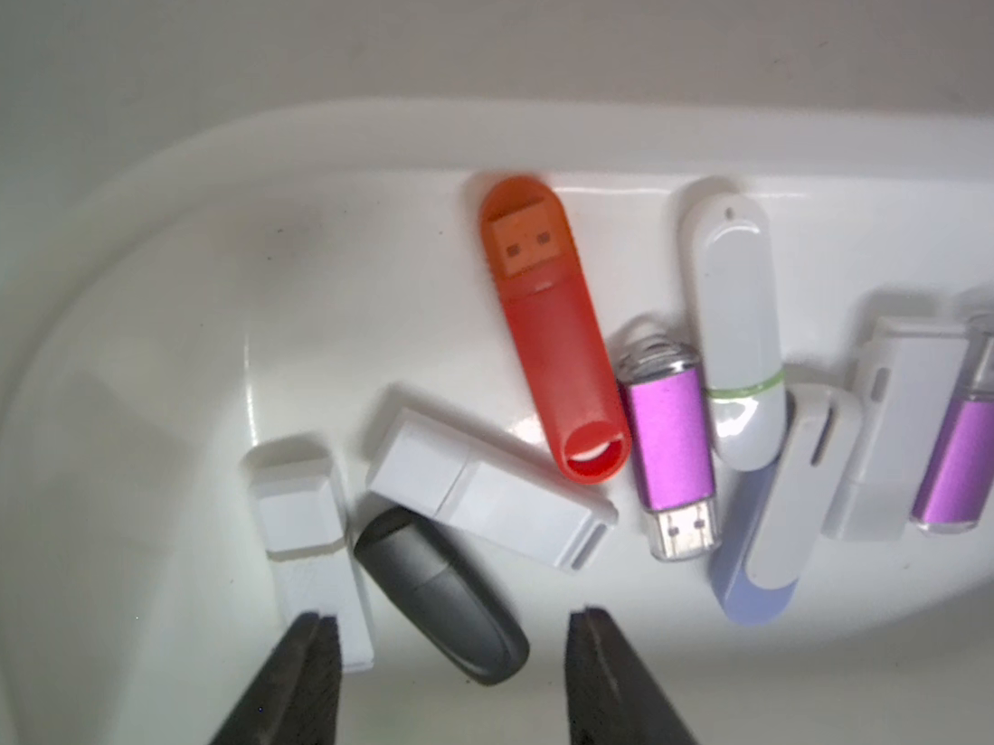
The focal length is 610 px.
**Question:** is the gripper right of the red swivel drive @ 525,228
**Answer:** Nope

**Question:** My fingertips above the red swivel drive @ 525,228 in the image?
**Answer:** Nope

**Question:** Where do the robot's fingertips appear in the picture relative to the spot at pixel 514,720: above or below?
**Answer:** Above

